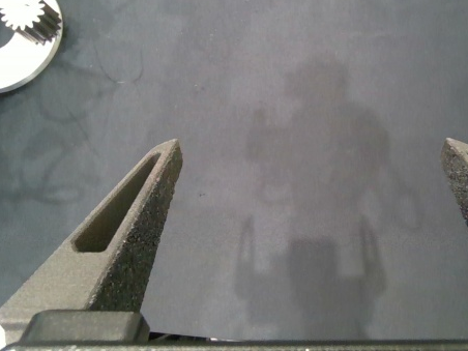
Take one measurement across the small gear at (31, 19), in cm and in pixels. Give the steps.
Real size ≈ 4.1 cm
Opposite edges: (19, 34), (45, 3)
Size in pixels = √((45 − 19)² + (34 − 3)²) = 40 px
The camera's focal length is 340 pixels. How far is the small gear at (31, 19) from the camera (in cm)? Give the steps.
Distance = focal length × real size ÷ size in pixels = 340 × 4.1 ÷ 40 = 34.8 cm
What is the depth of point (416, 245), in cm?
30.5
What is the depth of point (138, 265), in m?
0.087
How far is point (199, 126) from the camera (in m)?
0.336
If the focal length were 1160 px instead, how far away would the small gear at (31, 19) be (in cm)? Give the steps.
Distance = focal length × real size ÷ size in pixels = 1160 × 4.1 ÷ 40 = 118.9 cm
